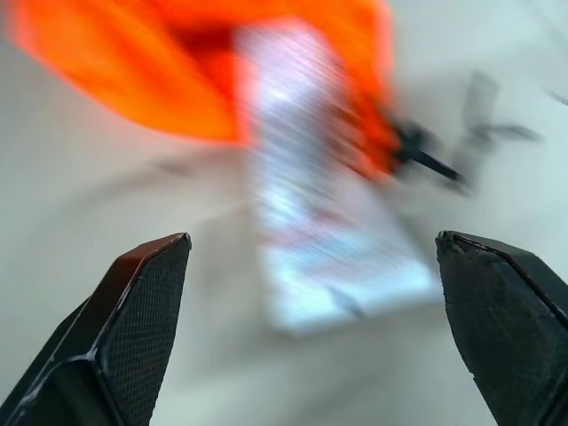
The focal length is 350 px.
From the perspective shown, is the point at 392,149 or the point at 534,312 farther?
the point at 392,149

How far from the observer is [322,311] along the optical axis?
4.95 inches

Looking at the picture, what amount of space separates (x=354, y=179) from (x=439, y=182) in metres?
0.04

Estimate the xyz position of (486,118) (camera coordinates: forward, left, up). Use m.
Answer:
(0.162, -0.097, 0.044)

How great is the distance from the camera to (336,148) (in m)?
0.15

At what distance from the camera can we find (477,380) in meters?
0.08

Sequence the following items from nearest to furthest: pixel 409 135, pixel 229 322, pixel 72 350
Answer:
pixel 72 350 → pixel 229 322 → pixel 409 135

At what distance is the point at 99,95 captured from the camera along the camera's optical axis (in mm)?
146

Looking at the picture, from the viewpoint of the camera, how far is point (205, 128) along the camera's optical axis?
0.15m

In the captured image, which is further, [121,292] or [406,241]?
[406,241]

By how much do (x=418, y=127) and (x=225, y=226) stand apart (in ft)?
0.32

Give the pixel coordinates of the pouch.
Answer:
[133, 81]

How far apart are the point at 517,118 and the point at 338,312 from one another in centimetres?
12.9

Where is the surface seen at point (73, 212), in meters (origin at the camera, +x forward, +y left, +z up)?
(0.133, 0.079, 0.000)

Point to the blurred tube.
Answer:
[310, 177]

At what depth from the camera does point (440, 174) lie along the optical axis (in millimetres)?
150

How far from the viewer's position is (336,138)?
151 millimetres

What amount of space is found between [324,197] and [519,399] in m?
0.09

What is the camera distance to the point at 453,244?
3.61 inches
